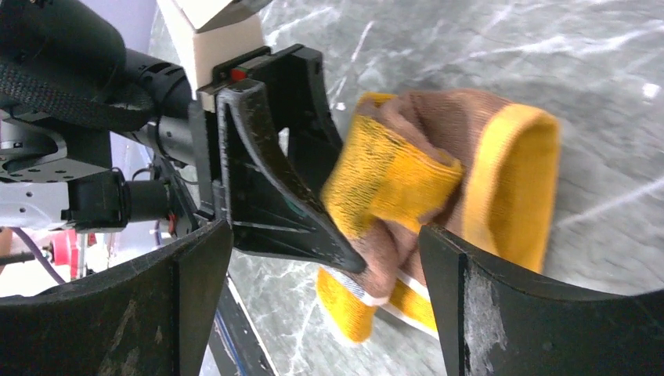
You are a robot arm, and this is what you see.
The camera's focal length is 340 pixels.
Prompt: please estimate depth for the towel near 448,160
Response: 156 mm.

Prompt: Which way is the towel near 448,160 from the gripper, left or right?
Response: Right.

